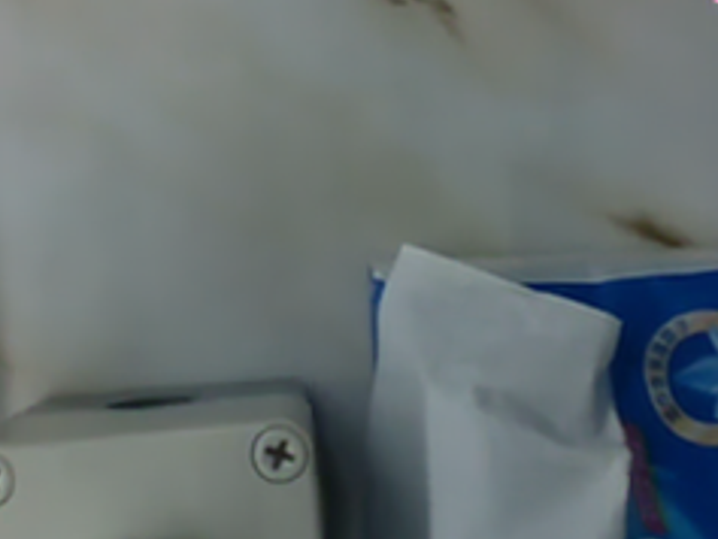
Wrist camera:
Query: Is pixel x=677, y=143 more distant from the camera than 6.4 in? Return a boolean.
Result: true
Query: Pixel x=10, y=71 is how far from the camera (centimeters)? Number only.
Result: 35.5
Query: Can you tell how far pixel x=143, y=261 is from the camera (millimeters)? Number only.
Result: 358
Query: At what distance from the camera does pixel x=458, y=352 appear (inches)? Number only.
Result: 12.1
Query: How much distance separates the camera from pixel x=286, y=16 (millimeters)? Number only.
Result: 358
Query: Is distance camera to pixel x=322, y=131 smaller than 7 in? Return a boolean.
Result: false
